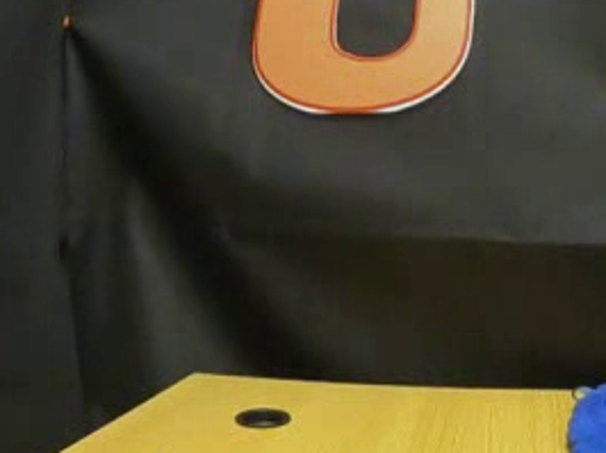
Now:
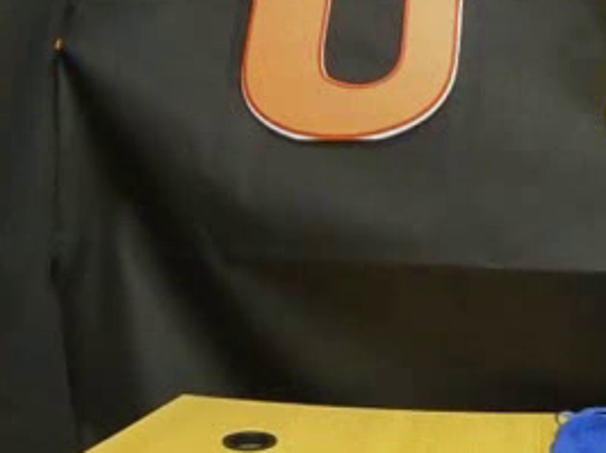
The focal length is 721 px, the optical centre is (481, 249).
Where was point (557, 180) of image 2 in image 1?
[573, 153]
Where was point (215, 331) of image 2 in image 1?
[227, 307]
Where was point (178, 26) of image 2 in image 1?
[188, 1]
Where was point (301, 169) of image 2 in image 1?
[314, 143]
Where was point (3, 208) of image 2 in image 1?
[11, 187]
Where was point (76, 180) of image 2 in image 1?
[85, 158]
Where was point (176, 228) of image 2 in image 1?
[187, 205]
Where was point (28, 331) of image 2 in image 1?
[37, 310]
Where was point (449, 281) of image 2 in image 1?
[465, 255]
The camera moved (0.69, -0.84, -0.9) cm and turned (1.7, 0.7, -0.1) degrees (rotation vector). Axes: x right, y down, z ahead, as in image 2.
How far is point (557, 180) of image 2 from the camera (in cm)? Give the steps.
In image 1: (573, 153)
Lens distortion: too large to triangulate
Depth ≈ 74.8 cm
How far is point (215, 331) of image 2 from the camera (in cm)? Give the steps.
In image 1: (227, 307)
Lens distortion: too large to triangulate
Depth ≈ 82.5 cm
